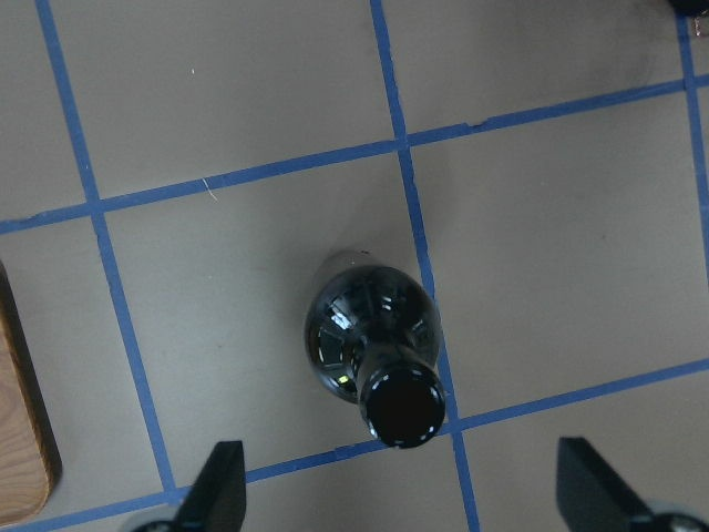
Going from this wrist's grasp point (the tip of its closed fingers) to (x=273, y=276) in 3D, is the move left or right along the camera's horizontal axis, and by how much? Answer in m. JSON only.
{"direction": "left", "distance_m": 0.080}

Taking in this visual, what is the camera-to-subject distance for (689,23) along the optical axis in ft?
1.358

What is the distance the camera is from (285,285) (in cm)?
41.1

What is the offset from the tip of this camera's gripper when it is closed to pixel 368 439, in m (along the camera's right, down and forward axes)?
(-0.003, 0.086, 0.271)

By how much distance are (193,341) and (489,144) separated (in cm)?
28.4

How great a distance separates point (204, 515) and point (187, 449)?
340 millimetres

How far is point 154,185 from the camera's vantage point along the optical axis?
15.51 inches

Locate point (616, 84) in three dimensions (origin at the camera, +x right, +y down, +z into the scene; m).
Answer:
(0.209, -0.148, 0.415)

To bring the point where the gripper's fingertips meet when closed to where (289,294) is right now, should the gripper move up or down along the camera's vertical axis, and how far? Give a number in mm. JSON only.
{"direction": "up", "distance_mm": 36}

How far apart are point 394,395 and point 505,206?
0.942 feet

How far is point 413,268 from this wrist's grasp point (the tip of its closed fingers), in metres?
0.266

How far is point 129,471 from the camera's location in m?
0.417

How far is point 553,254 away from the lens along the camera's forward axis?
1.398 feet

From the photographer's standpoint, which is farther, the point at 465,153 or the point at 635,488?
the point at 635,488

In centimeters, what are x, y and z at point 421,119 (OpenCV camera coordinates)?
(5.0, -11.7, 40.5)

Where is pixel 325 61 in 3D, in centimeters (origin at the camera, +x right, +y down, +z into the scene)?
(-2.5, -15.8, 39.4)

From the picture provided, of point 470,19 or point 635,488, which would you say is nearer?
point 470,19

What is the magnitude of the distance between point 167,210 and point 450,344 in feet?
0.821

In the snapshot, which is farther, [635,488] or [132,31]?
[635,488]

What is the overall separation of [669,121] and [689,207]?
0.244ft

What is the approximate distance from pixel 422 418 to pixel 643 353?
355 millimetres

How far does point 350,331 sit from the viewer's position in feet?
0.802

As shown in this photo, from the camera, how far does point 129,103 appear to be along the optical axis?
386 mm

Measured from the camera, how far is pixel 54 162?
1.266 feet

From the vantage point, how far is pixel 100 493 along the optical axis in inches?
16.43
